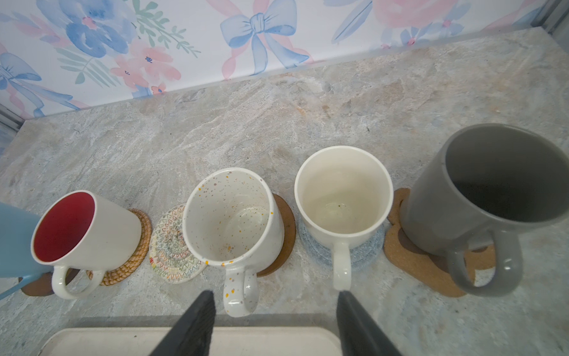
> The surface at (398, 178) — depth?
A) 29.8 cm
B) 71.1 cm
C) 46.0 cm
A
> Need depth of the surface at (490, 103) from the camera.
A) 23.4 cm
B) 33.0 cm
B
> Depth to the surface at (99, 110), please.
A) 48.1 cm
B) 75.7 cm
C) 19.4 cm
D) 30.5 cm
A
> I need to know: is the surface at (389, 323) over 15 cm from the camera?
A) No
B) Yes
B
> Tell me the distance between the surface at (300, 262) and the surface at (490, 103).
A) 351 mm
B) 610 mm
A
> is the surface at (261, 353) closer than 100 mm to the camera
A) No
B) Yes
A
